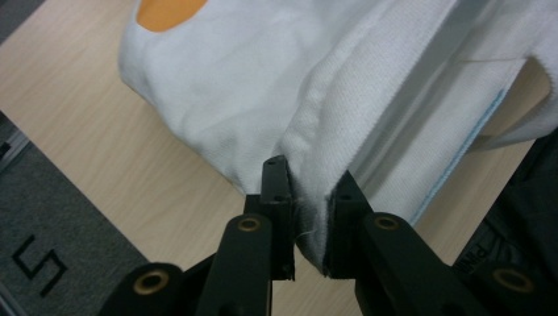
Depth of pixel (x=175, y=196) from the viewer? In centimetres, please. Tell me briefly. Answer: Around 31.0 centimetres.
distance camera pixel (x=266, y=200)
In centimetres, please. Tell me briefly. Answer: 8.0 centimetres.
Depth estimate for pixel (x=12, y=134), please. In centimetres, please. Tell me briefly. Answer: Looks like 111.8 centimetres.
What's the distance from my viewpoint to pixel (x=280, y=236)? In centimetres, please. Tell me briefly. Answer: 8.0 centimetres.
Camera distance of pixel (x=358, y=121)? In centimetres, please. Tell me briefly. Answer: It's roughly 8.6 centimetres from the lens.
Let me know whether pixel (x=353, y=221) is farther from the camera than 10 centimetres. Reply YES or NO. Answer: NO
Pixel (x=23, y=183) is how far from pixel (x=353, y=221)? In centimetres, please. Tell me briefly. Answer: Roughly 141.7 centimetres in a straight line.
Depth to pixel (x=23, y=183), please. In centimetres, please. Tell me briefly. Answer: 108.2 centimetres from the camera.
